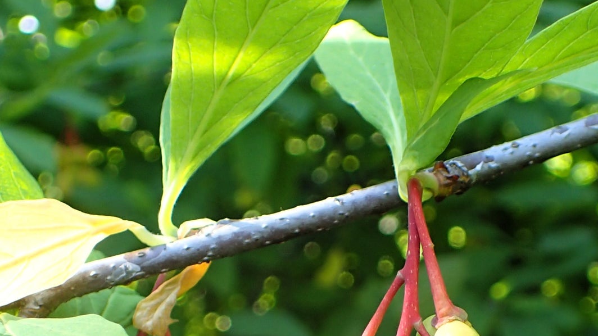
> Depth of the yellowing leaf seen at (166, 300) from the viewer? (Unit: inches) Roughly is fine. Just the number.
8
